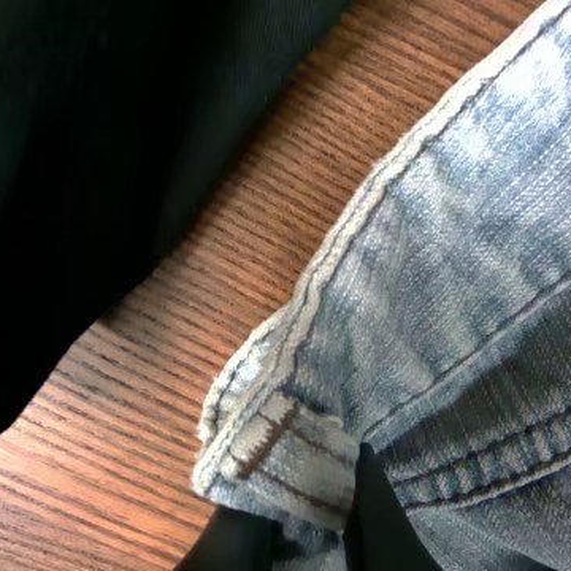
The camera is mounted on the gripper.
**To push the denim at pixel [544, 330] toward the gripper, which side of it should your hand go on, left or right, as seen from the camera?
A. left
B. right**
B

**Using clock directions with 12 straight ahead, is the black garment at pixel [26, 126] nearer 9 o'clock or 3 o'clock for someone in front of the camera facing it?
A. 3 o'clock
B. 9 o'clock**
A

